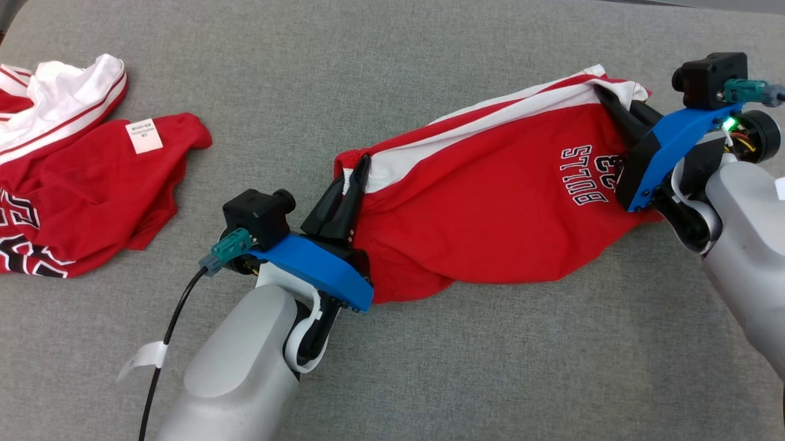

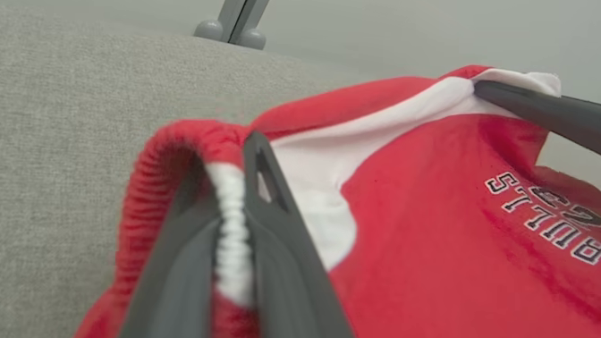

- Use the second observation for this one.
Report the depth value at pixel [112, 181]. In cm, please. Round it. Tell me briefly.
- The z-distance from the camera to pixel [112, 181] is 18cm.
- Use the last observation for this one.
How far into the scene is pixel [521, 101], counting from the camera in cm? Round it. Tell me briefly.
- Measured from the camera, pixel [521, 101] is 26cm away.
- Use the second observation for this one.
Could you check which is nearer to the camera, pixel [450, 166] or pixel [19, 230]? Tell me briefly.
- Of pixel [19, 230] and pixel [450, 166], the one nearer the lens is pixel [19, 230].
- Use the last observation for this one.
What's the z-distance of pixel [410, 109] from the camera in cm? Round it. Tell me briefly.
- The distance between the lens and pixel [410, 109] is 24cm.
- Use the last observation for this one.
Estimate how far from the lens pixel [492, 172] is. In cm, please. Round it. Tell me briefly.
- The distance between the lens and pixel [492, 172] is 26cm.
